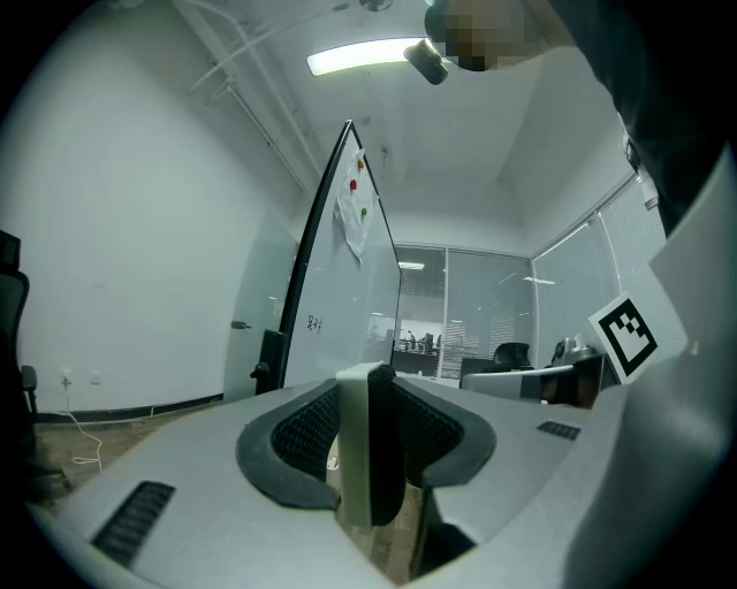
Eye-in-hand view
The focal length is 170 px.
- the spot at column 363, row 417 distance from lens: 0.10 m
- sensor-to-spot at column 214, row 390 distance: 1.36 m
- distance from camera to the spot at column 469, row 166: 2.03 m
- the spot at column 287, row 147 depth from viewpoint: 1.87 m
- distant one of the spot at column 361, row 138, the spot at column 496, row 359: the spot at column 361, row 138
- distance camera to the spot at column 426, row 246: 2.18 m
